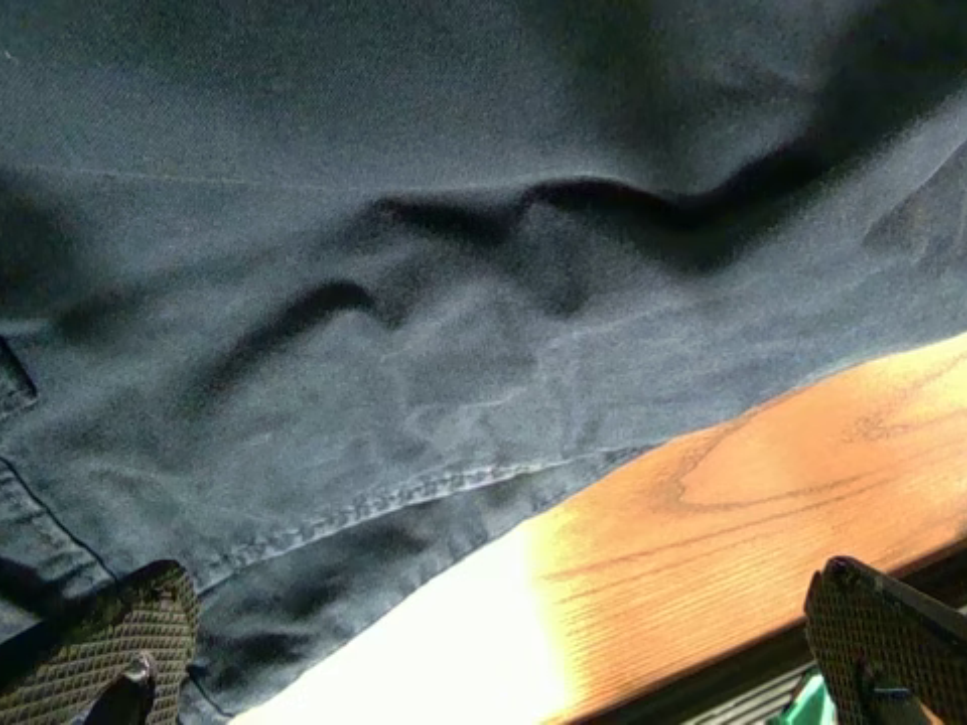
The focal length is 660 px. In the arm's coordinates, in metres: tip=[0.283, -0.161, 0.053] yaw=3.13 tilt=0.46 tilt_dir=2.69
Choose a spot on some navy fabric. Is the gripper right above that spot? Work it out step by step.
Navy fabric: at (420, 262)
Spot straight below the gripper: (386, 366)
Gap right in the picture ≈ 0.010 m
Gap up in the picture ≈ 0.022 m
Picture right, in the arm's axes = (cos(yaw), sin(yaw)) = (cos(3.13), sin(3.13)) = (-1.000, 0.012)
Picture up, in the arm's axes = (-sin(yaw), cos(yaw)) = (-0.012, -1.000)
Move = gap right × picture right + gap up × picture up = 0.010 × (-1.000, 0.012) + 0.022 × (-0.012, -1.000) = (-0.010, -0.022) m
Goal = tip + move = (0.283, -0.161) + (-0.010, -0.022) = (0.273, -0.183) m
Distance to move = √((-0.010)² + (-0.022)²) = 0.024 m
Lined up (within 0.02 m)? 0.024 ≥ 0.02, so no
